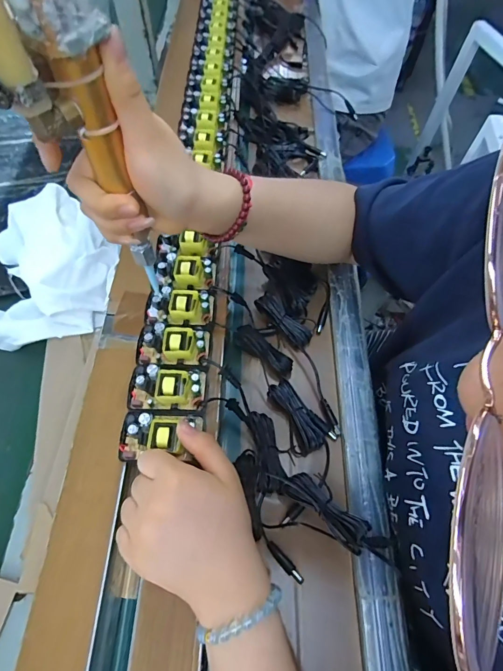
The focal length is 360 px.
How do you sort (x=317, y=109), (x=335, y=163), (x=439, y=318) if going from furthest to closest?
1. (x=317, y=109)
2. (x=335, y=163)
3. (x=439, y=318)

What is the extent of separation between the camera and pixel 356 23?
76.5 centimetres

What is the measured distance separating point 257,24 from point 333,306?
26.04 inches

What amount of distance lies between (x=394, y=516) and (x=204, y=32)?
74.7cm

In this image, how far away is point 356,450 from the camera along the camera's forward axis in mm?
350

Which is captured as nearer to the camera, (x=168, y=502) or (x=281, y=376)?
(x=168, y=502)

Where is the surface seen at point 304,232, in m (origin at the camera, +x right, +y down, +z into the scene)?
(0.052, -0.101, 0.355)

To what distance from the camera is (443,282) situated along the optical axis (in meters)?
0.288

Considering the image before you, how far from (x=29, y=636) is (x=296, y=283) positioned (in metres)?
0.384

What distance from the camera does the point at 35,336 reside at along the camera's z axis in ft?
1.280

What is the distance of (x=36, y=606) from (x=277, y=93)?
744mm

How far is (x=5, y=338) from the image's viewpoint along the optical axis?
0.386 meters

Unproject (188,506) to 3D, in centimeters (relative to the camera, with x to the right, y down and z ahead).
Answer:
(-4.2, 11.5, 24.4)

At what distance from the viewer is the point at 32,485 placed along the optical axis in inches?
13.02

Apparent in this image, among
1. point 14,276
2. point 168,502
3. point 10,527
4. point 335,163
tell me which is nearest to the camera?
point 168,502

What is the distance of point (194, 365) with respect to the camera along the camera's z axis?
338 mm

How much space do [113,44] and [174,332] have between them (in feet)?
0.695

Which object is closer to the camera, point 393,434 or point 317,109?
point 393,434

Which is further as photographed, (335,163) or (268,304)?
(335,163)

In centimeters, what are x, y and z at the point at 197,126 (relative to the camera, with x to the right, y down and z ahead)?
(-7.1, -27.4, 47.7)

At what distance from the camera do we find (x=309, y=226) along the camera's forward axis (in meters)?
0.351

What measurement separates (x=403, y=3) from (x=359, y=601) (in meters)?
1.034

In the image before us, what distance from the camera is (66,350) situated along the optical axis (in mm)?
394
